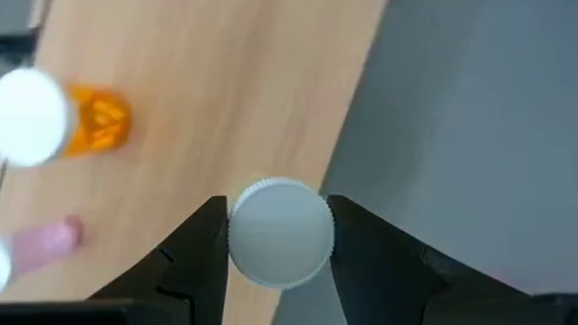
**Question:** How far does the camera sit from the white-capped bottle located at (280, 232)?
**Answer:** 10 cm

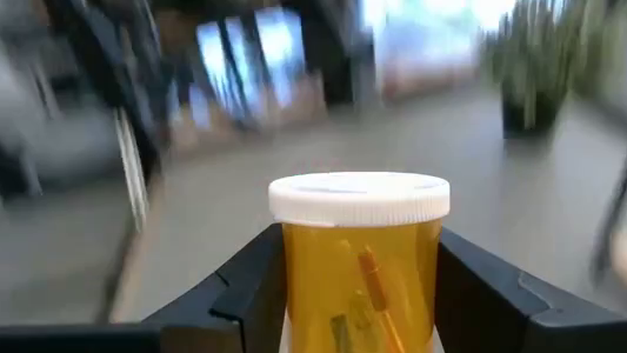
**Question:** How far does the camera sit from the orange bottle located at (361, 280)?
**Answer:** 8 cm

